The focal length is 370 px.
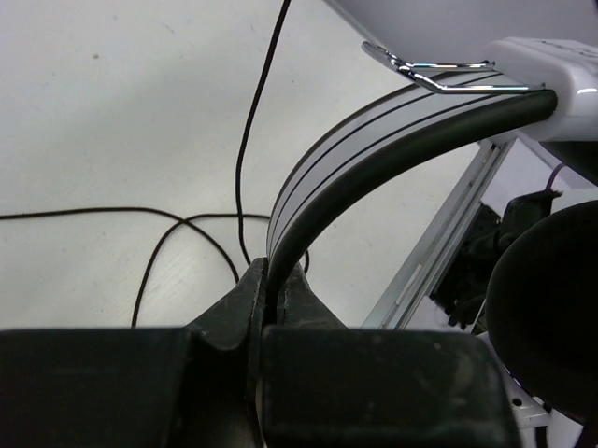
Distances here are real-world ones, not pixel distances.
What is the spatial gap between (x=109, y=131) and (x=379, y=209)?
368 millimetres

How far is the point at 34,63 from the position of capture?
0.432 meters

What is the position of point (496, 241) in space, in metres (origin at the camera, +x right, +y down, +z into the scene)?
(0.273, 0.018, 0.487)

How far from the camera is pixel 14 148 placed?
0.394 metres

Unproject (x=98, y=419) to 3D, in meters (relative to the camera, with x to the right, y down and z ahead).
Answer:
(-0.016, 0.016, 0.029)

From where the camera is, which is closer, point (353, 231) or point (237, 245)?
point (237, 245)

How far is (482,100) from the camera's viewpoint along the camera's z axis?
85mm

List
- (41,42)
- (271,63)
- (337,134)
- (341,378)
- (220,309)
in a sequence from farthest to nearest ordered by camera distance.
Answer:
1. (271,63)
2. (41,42)
3. (337,134)
4. (220,309)
5. (341,378)

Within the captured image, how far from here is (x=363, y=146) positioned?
0.100 meters

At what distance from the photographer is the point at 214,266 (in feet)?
1.387

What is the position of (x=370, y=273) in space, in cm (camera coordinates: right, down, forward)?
(10.4, 6.2, 48.8)

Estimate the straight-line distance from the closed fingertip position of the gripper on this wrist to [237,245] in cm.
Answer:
29.8

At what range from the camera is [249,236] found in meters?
0.449

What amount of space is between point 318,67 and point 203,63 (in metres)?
0.182

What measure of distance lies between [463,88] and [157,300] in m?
0.372

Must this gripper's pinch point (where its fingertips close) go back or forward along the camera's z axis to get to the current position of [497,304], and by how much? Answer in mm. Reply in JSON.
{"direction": "forward", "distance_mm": 27}

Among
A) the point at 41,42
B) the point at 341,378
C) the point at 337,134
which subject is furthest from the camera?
the point at 41,42

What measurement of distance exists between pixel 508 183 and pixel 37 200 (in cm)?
69.7

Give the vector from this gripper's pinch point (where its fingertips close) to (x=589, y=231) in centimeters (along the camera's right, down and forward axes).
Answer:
(13.3, -1.5, 0.7)

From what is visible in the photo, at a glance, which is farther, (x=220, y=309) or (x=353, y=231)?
(x=353, y=231)

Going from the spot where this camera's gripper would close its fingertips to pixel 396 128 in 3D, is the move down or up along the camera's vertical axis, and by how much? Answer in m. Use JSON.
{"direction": "up", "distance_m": 0.042}

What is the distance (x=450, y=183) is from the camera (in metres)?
0.595

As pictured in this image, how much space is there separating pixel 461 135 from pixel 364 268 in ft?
1.359

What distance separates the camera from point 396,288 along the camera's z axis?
0.495m

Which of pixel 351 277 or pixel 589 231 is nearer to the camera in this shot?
pixel 589 231

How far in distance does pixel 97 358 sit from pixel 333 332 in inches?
0.84

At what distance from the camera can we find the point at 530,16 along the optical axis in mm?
546
